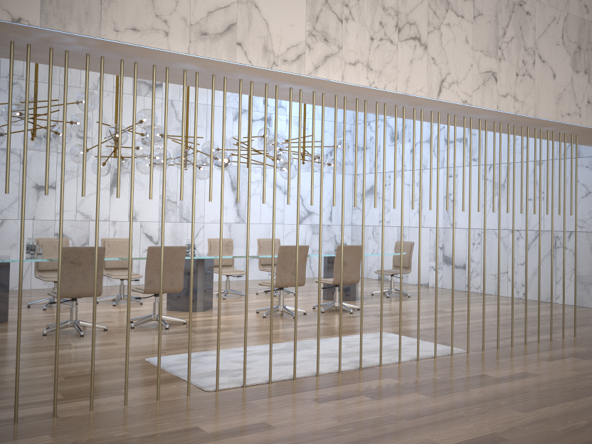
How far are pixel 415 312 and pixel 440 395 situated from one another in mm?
4550

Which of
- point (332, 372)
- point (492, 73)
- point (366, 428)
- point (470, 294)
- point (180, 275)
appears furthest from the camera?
point (470, 294)

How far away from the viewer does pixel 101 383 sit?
5100mm

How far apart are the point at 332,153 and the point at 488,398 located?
1077 centimetres

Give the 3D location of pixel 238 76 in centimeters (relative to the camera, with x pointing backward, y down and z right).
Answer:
(-512, -119, -47)

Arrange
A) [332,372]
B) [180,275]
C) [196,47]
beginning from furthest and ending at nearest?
1. [180,275]
2. [332,372]
3. [196,47]

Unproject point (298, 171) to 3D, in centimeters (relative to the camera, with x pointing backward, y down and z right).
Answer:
(-533, -42, 2)

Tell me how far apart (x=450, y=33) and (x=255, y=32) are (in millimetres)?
2186

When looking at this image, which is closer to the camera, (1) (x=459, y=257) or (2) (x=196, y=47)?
(2) (x=196, y=47)

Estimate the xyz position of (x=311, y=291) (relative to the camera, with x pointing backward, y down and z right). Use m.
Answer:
(-12.03, 1.31, 0.29)

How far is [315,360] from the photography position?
6002 mm

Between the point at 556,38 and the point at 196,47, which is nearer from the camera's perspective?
the point at 196,47

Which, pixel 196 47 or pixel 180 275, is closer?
pixel 196 47

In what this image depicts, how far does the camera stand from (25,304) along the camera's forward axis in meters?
9.47

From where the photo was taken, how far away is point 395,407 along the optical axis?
15.1 feet

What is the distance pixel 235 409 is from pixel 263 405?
0.21 m

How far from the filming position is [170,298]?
9142 mm

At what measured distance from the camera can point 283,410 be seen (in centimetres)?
447

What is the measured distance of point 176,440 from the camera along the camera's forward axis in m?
3.84

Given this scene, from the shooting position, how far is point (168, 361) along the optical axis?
5861 millimetres

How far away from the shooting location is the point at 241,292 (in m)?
11.2

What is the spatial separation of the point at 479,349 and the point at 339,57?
139 inches

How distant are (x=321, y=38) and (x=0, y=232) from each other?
827cm
